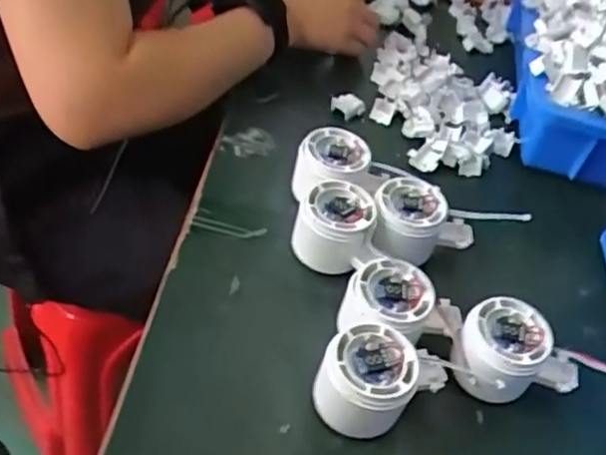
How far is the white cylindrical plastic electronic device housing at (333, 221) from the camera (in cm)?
50.5
